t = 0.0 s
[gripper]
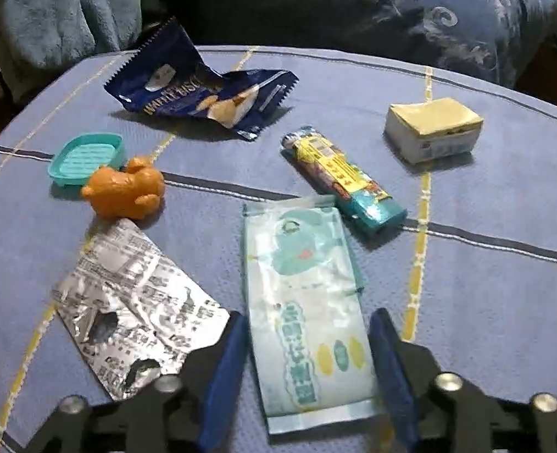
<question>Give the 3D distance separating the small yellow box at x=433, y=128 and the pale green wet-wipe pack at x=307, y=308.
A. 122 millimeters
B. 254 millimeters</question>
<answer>A.</answer>
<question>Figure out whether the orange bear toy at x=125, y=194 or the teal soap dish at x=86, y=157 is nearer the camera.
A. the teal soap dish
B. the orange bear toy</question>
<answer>B.</answer>
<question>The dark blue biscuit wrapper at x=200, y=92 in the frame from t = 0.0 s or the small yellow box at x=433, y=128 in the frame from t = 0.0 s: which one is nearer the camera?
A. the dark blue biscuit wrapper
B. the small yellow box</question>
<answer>B.</answer>
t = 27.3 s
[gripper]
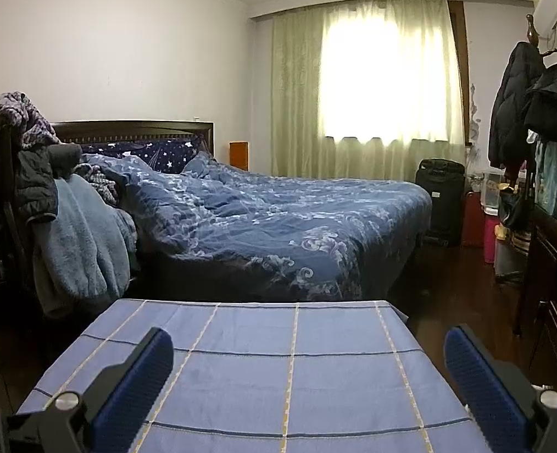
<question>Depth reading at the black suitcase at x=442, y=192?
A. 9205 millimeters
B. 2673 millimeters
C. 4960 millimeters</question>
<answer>B.</answer>
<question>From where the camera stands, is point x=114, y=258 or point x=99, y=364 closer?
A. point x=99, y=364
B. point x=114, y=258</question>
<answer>A.</answer>
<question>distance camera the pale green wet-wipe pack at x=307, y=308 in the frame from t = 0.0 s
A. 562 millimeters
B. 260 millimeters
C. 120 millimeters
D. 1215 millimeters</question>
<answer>C.</answer>
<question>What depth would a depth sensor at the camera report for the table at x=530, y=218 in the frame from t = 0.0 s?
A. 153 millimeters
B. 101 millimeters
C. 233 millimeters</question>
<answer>A.</answer>
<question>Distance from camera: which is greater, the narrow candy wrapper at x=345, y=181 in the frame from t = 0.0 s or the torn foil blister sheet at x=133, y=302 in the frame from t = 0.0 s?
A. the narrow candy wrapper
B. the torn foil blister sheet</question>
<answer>A.</answer>
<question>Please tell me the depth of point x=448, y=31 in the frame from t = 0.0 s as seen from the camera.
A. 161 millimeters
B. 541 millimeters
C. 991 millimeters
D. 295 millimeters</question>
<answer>D.</answer>
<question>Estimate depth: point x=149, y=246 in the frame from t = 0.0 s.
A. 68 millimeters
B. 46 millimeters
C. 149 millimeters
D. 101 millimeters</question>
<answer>C.</answer>
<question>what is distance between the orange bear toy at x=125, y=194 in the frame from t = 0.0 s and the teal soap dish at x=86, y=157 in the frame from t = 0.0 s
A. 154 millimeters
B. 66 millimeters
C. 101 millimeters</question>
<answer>B.</answer>
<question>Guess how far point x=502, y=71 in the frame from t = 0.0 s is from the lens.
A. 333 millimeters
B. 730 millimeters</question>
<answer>A.</answer>
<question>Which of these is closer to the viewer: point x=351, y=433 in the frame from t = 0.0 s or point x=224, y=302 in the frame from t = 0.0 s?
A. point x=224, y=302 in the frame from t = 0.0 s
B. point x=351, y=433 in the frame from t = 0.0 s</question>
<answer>B.</answer>
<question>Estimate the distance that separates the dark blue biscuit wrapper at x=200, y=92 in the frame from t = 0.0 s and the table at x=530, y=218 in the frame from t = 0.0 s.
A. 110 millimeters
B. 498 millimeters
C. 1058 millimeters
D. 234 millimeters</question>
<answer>D.</answer>
